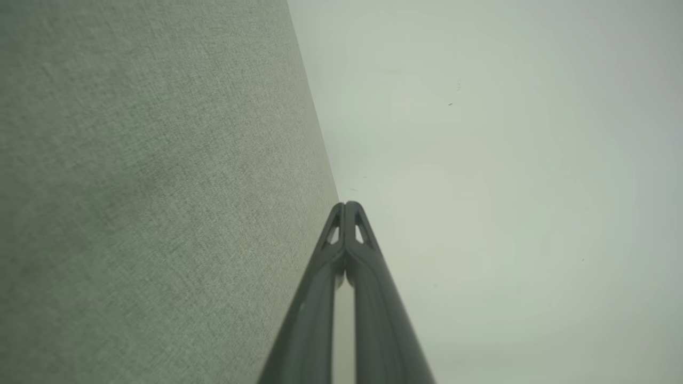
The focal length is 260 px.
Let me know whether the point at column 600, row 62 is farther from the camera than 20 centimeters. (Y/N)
Y
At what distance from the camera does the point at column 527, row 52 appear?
42.1 centimeters
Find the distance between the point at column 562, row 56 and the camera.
41.7 centimeters
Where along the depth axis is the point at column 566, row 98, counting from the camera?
43.9 centimeters
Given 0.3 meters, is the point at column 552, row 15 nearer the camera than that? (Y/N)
N
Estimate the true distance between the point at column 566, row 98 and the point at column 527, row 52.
11.1 centimeters
